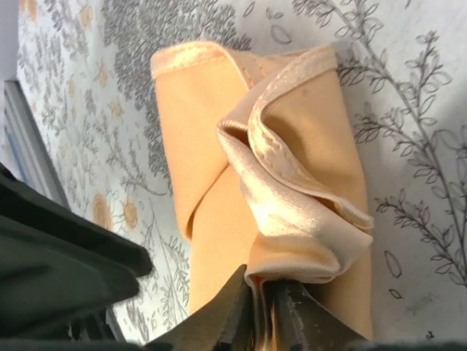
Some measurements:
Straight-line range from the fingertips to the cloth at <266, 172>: 5 centimeters.
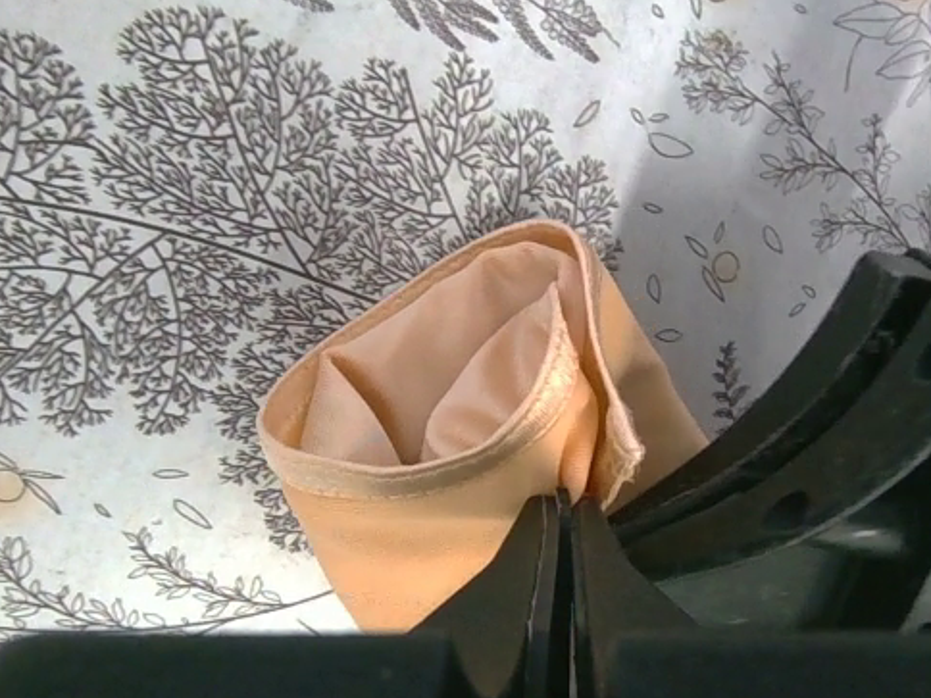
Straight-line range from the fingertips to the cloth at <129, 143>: 10 centimeters.
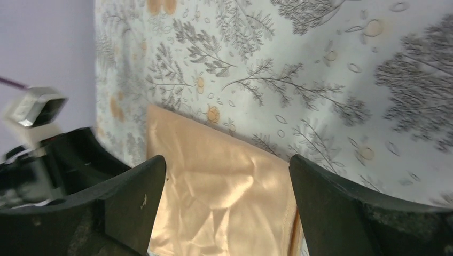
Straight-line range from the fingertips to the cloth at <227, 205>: 12 centimeters.
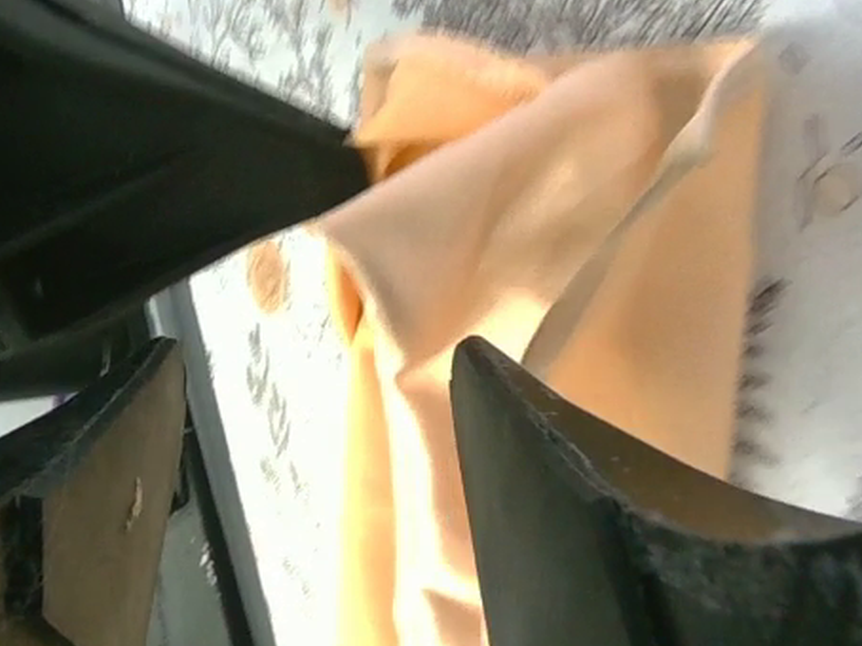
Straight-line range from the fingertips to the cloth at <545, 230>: 5 centimeters.
